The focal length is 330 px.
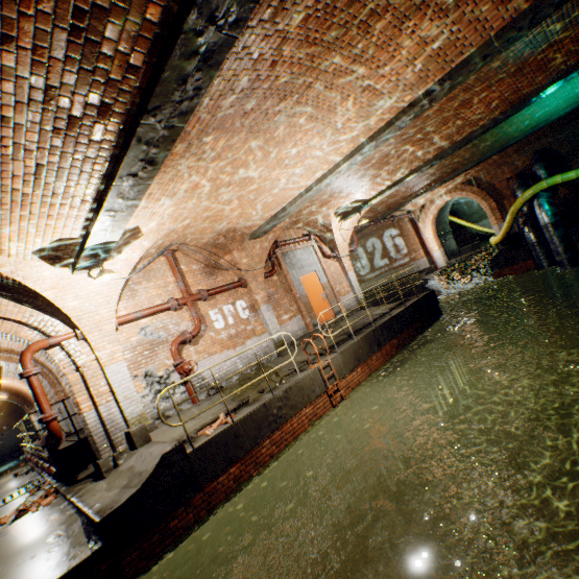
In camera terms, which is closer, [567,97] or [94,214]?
[94,214]

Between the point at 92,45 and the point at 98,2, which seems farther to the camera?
the point at 92,45

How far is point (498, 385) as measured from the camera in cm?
1404

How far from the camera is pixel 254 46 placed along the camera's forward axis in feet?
12.6

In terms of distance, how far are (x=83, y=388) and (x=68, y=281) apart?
2.48 metres

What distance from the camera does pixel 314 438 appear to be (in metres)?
8.33

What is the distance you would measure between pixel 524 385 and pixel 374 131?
41.4 ft

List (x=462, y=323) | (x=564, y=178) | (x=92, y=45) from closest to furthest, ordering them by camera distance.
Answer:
(x=92, y=45), (x=564, y=178), (x=462, y=323)

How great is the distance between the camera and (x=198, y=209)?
7.95 meters

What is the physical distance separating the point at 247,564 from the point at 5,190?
755cm

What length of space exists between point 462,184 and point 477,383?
38.0 feet

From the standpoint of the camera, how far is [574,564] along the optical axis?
634 centimetres

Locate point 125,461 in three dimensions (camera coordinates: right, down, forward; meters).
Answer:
(-3.60, 3.80, 7.17)

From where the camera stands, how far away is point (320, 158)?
7582 mm

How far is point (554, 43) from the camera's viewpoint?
7565 mm

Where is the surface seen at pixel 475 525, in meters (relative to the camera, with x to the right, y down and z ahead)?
(4.66, 5.92, 8.04)

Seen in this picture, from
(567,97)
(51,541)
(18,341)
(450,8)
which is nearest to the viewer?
(450,8)

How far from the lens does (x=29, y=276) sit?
260 inches

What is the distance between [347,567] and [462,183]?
64.0 feet

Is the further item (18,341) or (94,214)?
(18,341)

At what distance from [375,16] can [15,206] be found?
5517 millimetres

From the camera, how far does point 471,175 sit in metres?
18.9

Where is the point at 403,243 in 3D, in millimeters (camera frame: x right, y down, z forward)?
(7727, -3056, 22833)
